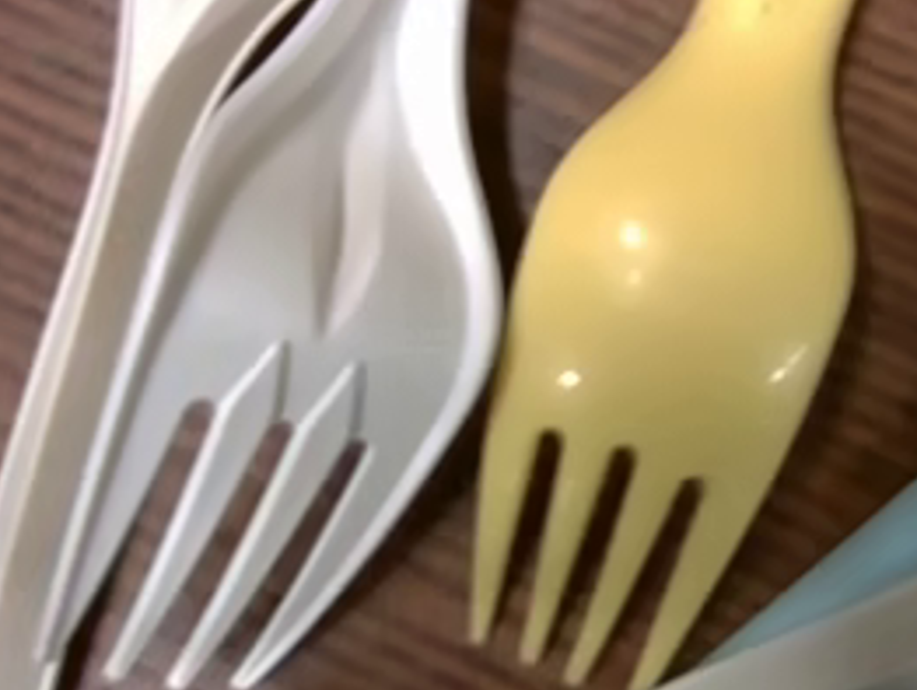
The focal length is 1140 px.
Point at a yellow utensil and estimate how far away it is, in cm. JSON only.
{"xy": [687, 260], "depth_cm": 9.1}
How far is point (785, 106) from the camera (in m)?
0.093
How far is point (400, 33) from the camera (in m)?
0.095
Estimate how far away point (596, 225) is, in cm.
9.0
